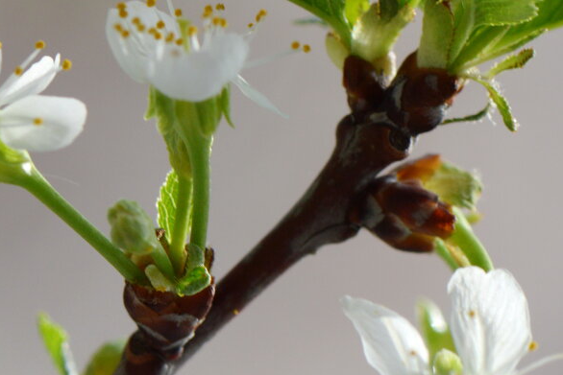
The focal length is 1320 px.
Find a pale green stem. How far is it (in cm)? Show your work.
Location: (77, 222)
Edges: (19, 172), (147, 284)
Size in the image = √((147 - 19)² + (284 - 172)²) = 170 px
Real size ≈ 1.9 cm
Distance from the camera = focal length × real size / size in the image = 1320 × 1.9 / 170 = 14.8 cm
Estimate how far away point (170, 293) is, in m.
0.144
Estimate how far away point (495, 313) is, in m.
0.150
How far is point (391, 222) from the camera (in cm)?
15.3
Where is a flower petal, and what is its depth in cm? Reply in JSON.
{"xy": [488, 321], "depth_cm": 15.1}
